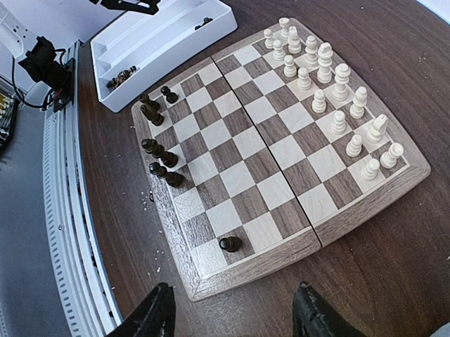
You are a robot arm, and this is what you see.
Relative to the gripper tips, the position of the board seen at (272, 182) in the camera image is higher.
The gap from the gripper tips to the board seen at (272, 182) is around 15 centimeters.
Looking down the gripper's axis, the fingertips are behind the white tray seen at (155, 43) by 39 centimeters.
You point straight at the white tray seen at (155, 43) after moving 14 centimeters left and 14 centimeters up.
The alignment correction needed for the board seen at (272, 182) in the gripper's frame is 4 centimeters right and 2 centimeters down.
